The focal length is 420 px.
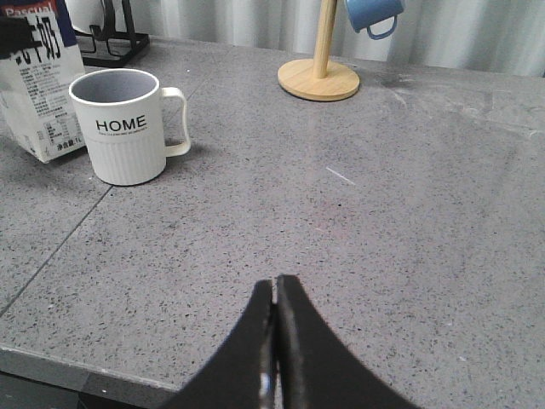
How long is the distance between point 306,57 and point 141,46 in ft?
0.95

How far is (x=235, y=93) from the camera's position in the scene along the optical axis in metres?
0.62

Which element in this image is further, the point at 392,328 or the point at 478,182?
the point at 478,182

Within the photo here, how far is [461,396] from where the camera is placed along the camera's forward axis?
0.916 ft

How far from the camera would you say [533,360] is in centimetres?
30.1

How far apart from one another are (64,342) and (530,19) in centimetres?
80.9

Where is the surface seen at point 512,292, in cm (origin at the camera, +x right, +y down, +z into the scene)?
(20.0, 8.1, 34.9)

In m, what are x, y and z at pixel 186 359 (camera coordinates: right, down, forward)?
(-0.058, 0.114, 0.292)

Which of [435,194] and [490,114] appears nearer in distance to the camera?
[435,194]

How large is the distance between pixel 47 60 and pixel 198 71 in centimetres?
30.0

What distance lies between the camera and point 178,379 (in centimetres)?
28.1

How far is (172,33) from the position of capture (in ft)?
2.76

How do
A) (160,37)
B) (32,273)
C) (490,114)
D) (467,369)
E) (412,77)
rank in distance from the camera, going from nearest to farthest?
(467,369), (32,273), (490,114), (412,77), (160,37)

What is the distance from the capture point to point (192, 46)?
2.514ft

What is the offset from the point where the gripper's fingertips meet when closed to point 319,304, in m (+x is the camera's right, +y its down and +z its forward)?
(0.036, 0.055, 0.216)

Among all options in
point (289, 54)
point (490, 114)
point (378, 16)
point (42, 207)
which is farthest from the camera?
point (289, 54)

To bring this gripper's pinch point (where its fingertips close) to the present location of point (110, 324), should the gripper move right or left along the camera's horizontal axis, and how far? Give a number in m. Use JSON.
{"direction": "left", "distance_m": 0.121}

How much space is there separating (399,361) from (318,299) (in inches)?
2.90

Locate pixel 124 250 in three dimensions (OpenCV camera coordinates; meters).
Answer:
(-0.128, 0.049, 0.370)

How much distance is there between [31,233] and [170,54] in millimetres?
448

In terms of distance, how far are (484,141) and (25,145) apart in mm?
543

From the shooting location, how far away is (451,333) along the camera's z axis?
31.6 cm

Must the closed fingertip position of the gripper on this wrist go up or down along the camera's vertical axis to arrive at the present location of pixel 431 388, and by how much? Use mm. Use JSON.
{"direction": "down", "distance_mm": 98}

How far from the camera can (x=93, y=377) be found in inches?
11.33

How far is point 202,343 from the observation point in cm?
30.2

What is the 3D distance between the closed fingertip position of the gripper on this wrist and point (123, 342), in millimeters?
225

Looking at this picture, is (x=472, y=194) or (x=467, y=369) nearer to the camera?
(x=467, y=369)
